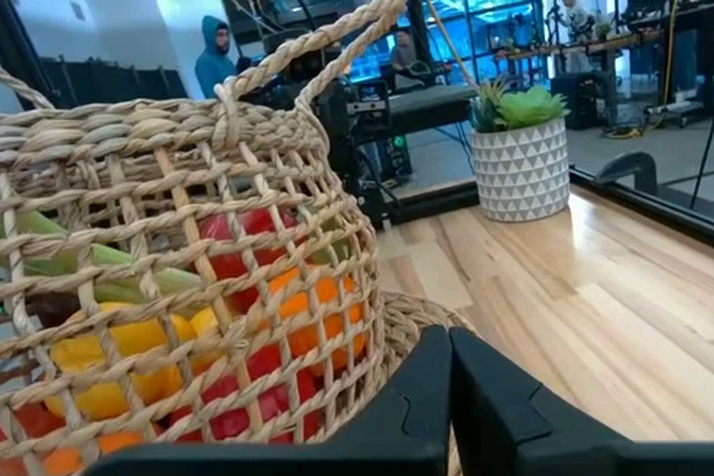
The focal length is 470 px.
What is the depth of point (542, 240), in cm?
57.8
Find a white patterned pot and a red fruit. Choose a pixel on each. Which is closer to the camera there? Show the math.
White patterned pot: at (519, 156), depth ≈ 61.6 cm
Red fruit: at (256, 222), depth ≈ 25.4 cm
Depths: 25.4 < 61.6
Closer to the camera: red fruit
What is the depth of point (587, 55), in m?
4.577
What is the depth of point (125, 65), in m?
4.073
